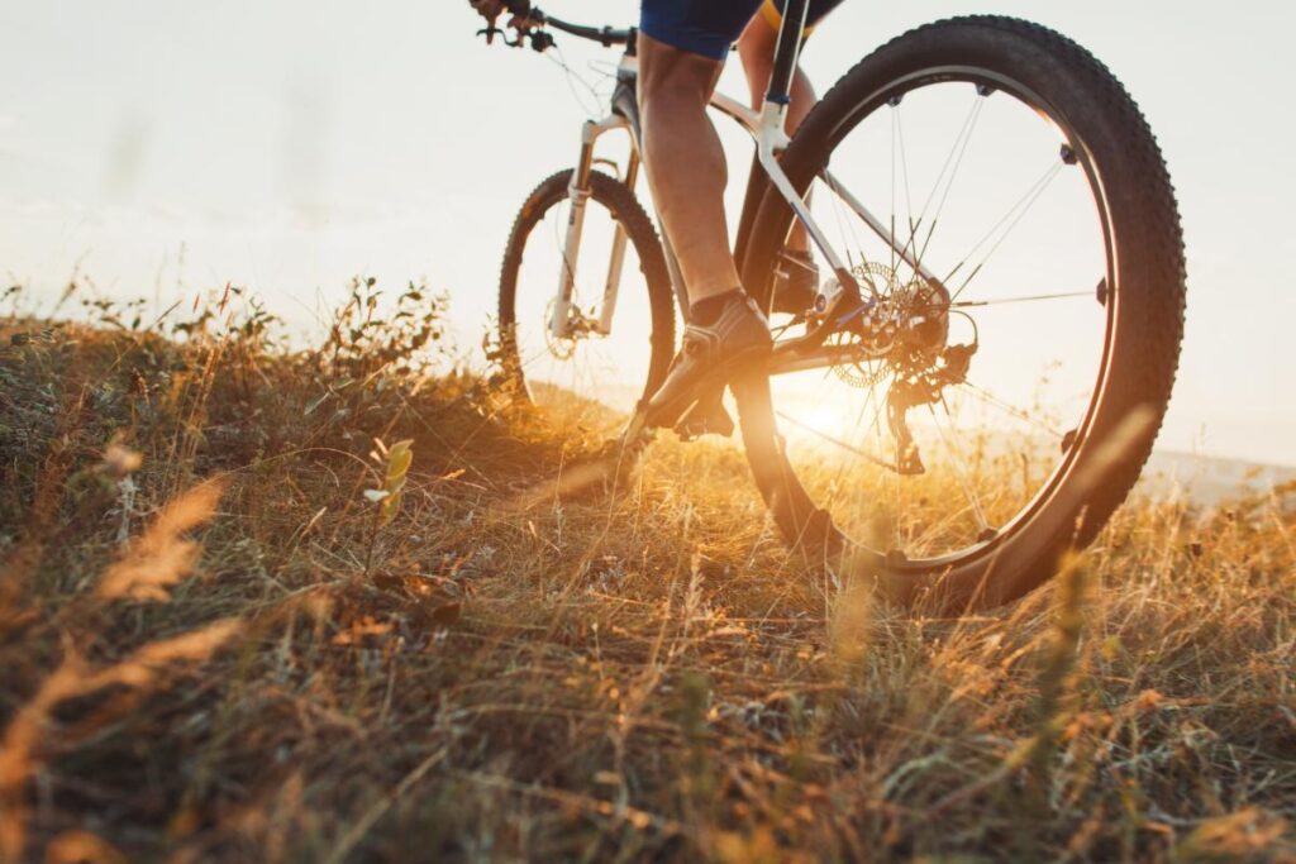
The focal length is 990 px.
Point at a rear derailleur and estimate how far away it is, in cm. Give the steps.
Pixel: (922, 392)
Endpoints: (896, 472), (952, 344)
Span in pixels = sqrt((952 - 896)**2 + (472 - 344)**2) = 140 px
Real span ~ 18.5 cm
Depth = focal length * real span / span in pixels = 990 * 18.5 / 140 = 130.8 cm
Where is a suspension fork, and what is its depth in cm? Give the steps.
Pixel: (579, 225)
Endpoints: (560, 337), (596, 122)
Span in pixels = sqrt((596 - 560)**2 + (337 - 122)**2) = 218 px
Real span ~ 46.2 cm
Depth = focal length * real span / span in pixels = 990 * 46.2 / 218 = 209.8 cm
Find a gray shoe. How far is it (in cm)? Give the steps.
Pixel: (710, 361)
Endpoints: (646, 424), (760, 311)
Span in pixels = sqrt((760 - 646)**2 + (424 - 311)**2) = 161 px
Real span ~ 23.0 cm
Depth = focal length * real span / span in pixels = 990 * 23.0 / 161 = 141.4 cm
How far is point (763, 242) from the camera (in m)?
1.58
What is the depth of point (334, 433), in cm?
159.4
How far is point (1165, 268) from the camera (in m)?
1.07
